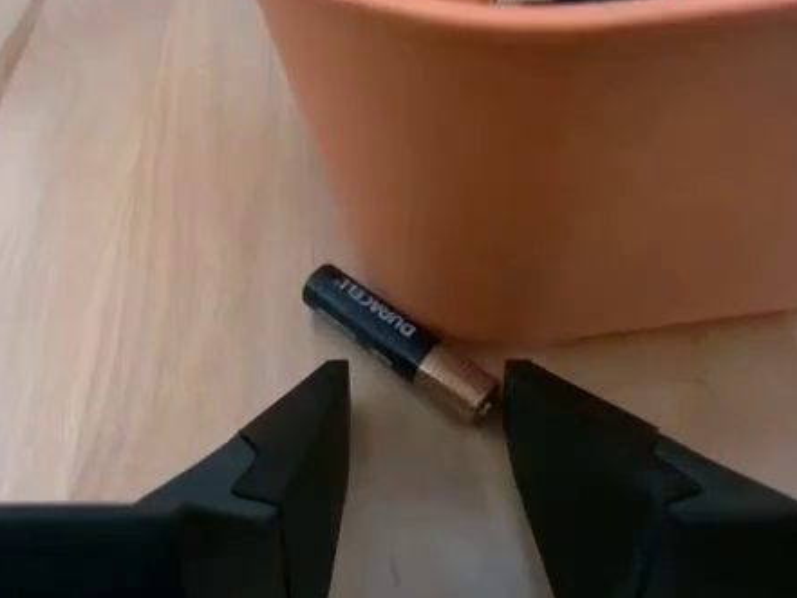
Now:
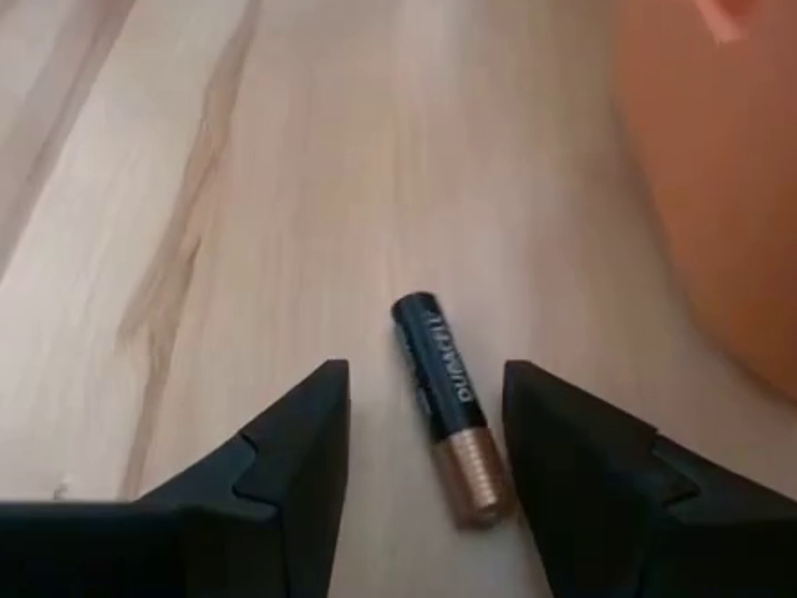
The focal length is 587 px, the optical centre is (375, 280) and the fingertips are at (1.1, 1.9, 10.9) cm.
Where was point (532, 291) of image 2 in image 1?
[247, 261]
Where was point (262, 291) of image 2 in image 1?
out of view
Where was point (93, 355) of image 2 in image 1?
out of view
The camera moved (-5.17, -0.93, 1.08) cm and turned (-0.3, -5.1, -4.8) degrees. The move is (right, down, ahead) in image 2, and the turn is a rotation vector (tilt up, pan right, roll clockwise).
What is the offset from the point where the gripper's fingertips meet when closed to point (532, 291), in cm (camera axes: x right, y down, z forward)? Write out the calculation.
Same point in image 1: (247, 261)
Lens distortion: small
With the camera's turn undone = (247, 261) rotated by (0.3, 5.1, 4.8) degrees = (303, 250)
Disparity in x = 303 - 532 = -229 px
Pixels from centre = 303 - 375 = -72 px
Depth = (focal length * move right - pixels from centre * move ahead) / disparity = (587 * (-5.17) - (-72) * 1.08) / (-229) = (-3034.79 - (-77.76)) / (-229) = -2957.03 / (-229) = 12.9 cm
Right of the camera = (x - centre x) * depth / focal length = (532 - 375) * 12.9 / 587 = 3.5 cm
Down from the camera = (y - centre y) * depth / focal length = (291 - 280) * 12.9 / 587 = 0.2 cm
Offset = (right, down, depth) - fingertips = (3.5, 0.2, 12.9) - (1.1, 1.9, 10.9) = (2.4, -1.7, 2.0) cm
Is that point where the fingertips would close? no
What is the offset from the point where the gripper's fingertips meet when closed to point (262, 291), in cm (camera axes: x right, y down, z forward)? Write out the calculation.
Same point in image 1: out of view, so can't triangulate
Depth by eye ~ 13.3 cm
Right of the camera = (x - centre x) * depth / focal length = (262 - 375) * 13.3 / 587 = -2.6 cm
Down from the camera = (y - centre y) * depth / focal length = (291 - 280) * 13.3 / 587 = 0.2 cm
Offset = (right, down, depth) - fingertips = (-2.6, 0.2, 13.3) - (1.1, 1.9, 10.9) = (-3.7, -1.7, 2.4) cm
Is that point where the fingertips would close? no
